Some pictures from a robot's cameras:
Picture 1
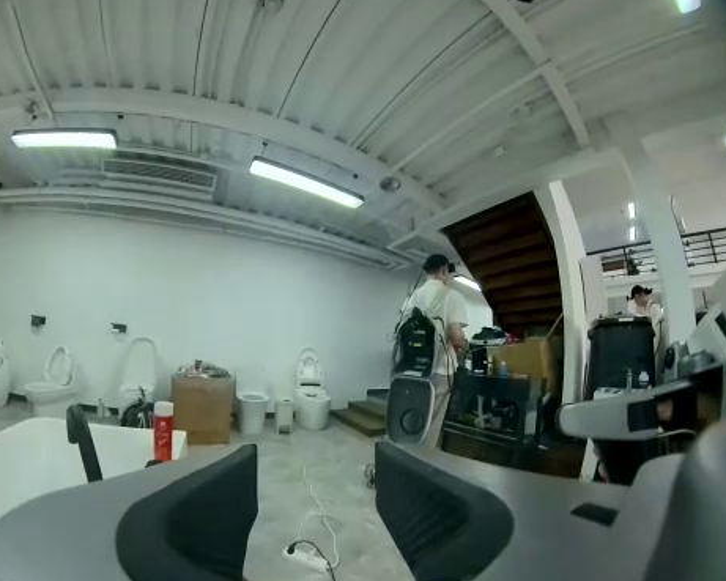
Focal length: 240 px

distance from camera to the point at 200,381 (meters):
2.12
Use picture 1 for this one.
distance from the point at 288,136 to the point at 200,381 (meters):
2.92
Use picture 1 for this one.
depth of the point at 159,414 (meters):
0.60
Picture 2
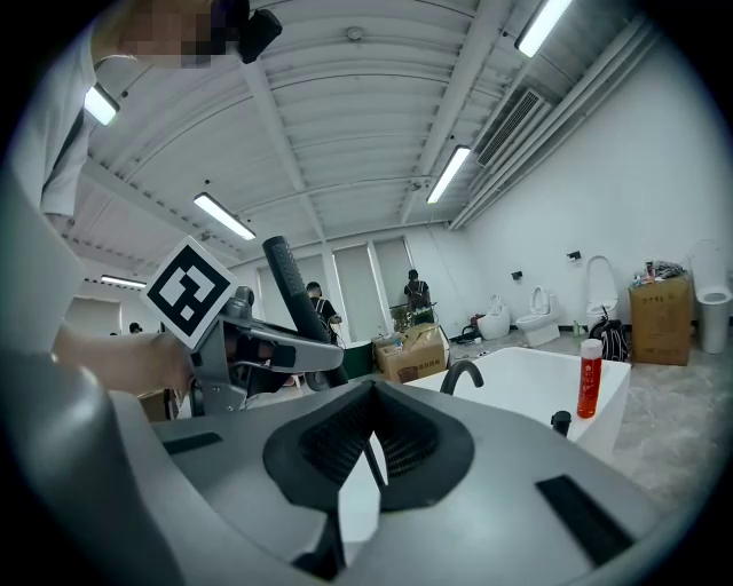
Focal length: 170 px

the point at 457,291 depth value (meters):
4.70
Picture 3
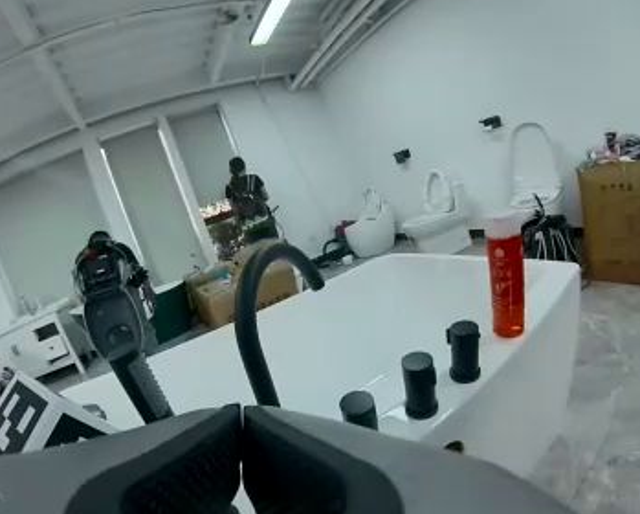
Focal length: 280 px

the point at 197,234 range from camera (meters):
4.29
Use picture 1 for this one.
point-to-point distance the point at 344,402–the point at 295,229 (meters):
3.24
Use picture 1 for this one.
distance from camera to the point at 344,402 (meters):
4.13
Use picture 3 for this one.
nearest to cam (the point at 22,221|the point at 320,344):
point at 320,344
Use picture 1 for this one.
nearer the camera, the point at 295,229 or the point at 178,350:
point at 178,350
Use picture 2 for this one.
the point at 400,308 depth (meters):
4.70
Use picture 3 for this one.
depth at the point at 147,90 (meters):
3.40
